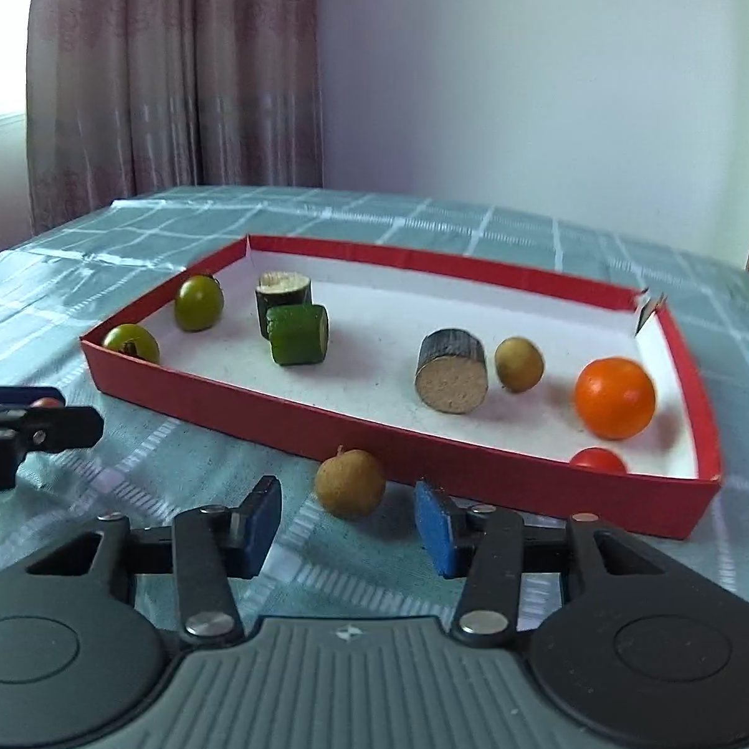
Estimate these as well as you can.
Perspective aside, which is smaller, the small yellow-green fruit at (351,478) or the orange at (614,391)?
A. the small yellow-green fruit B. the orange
A
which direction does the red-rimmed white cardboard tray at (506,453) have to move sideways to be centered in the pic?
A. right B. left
B
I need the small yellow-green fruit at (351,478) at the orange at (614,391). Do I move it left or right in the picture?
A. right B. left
A
